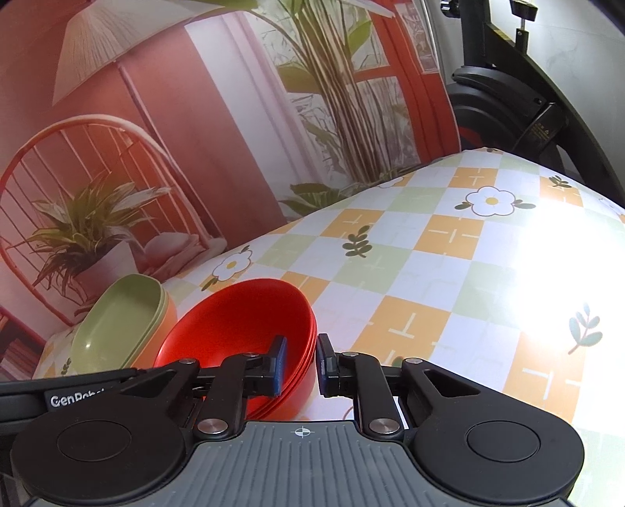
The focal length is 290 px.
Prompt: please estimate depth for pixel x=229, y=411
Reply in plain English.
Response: The estimated depth of pixel x=229, y=411 from the camera is 0.06 m.

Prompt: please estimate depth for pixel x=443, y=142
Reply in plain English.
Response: The estimated depth of pixel x=443, y=142 from the camera is 0.49 m.

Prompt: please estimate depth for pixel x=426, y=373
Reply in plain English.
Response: The estimated depth of pixel x=426, y=373 from the camera is 0.08 m.

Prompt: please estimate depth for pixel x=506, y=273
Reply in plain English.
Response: The estimated depth of pixel x=506, y=273 from the camera is 0.19 m.

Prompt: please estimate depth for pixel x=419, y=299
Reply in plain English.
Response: The estimated depth of pixel x=419, y=299 from the camera is 0.21 m.

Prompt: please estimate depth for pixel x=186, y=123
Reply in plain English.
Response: The estimated depth of pixel x=186, y=123 from the camera is 0.38 m.

